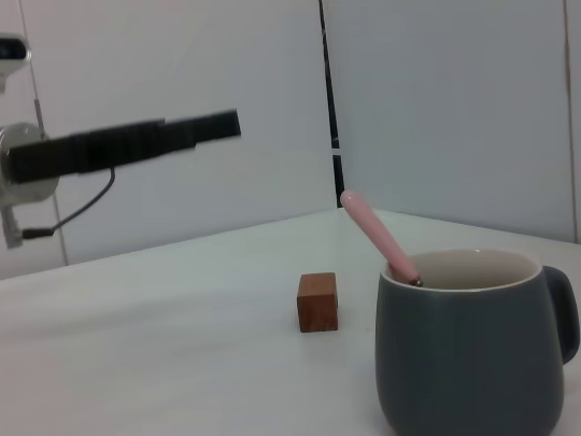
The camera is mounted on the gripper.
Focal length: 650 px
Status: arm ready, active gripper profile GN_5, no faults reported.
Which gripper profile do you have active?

Profile GN_5

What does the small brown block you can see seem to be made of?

It seems to be made of wood.

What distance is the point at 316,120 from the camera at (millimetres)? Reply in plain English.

Estimated at 954 mm.

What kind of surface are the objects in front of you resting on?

They are resting on a smooth white tabletop.

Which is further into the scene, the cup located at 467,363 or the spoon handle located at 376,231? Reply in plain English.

The spoon handle is further away.

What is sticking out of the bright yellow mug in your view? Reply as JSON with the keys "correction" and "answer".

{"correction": "The mug is dark grey, not bright yellow.", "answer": "a pink stick-like handle"}

